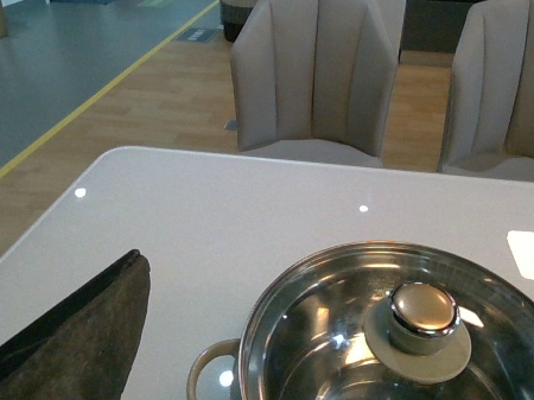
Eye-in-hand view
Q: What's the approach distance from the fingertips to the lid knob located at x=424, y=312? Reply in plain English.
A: About 0.133 m, forward only.
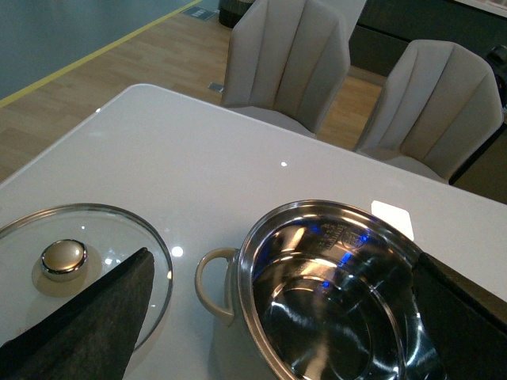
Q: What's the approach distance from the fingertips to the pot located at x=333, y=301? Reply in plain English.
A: About 0.200 m, forward only.
